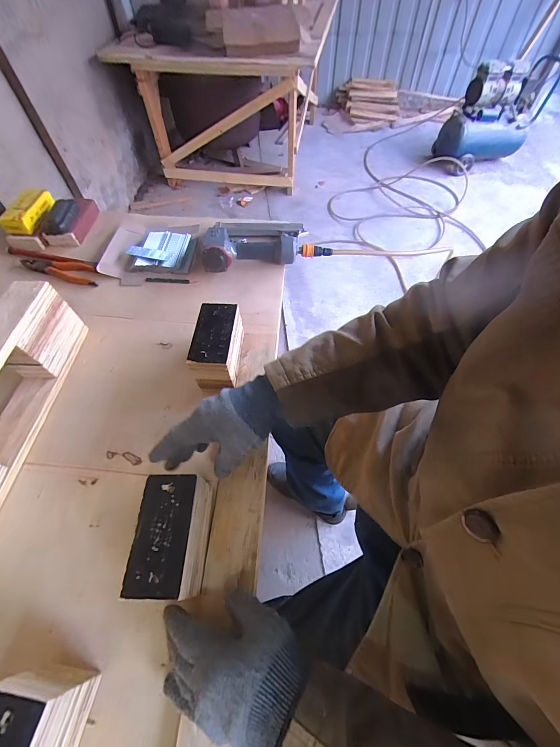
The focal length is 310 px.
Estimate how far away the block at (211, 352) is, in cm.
51.7
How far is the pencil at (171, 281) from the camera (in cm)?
65.7
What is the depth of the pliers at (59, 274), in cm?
66.9
